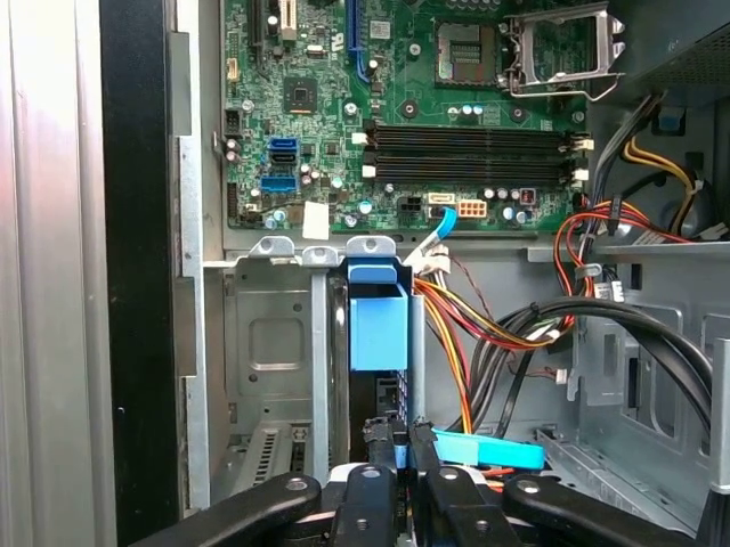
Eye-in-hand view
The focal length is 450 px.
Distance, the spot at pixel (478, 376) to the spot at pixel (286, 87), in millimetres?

220 millimetres.

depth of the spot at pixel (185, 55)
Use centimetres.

14.0 centimetres.

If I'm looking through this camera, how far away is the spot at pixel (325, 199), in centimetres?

29.7 centimetres.

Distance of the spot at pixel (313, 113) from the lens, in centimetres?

29.5 centimetres.

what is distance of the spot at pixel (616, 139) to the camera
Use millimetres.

308 millimetres.

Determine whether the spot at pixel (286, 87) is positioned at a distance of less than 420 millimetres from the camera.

Yes.

